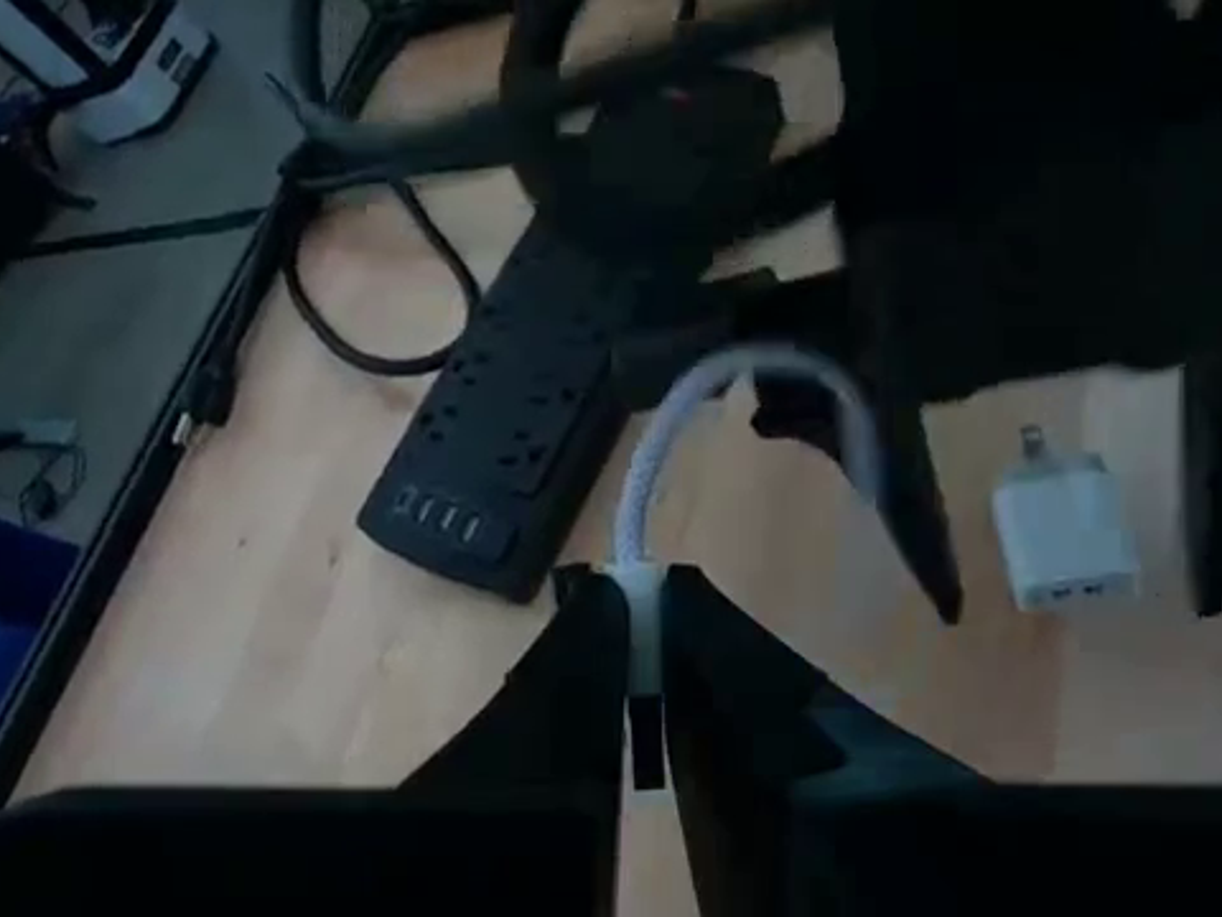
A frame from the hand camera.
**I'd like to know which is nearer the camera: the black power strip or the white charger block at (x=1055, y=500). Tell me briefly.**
The white charger block sits closer.

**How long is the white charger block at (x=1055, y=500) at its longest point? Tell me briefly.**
4.8 cm end to end.

